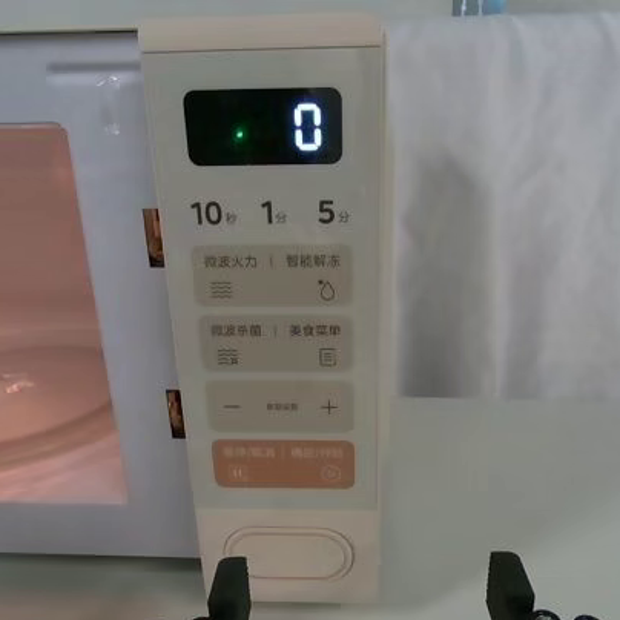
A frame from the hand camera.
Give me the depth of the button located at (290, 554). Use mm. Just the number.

268

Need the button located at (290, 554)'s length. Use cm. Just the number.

5.7

